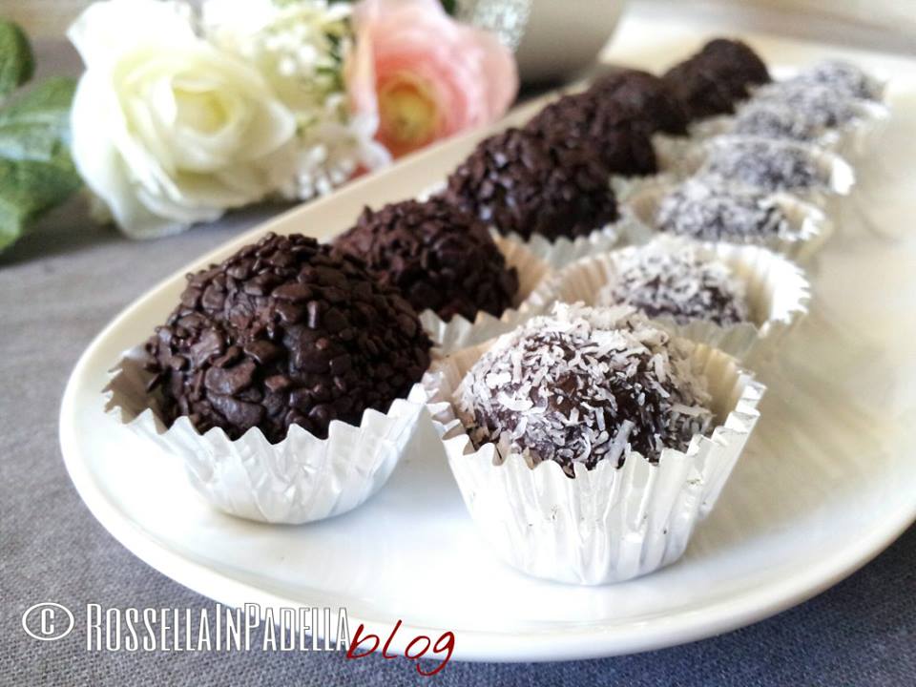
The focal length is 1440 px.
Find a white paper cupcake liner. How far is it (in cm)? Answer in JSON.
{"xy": [598, 497], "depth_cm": 16.9}
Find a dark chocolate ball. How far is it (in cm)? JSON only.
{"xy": [285, 343], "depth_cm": 18.2}
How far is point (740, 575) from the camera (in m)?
0.171
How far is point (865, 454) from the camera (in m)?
0.189
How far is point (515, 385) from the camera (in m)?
0.178
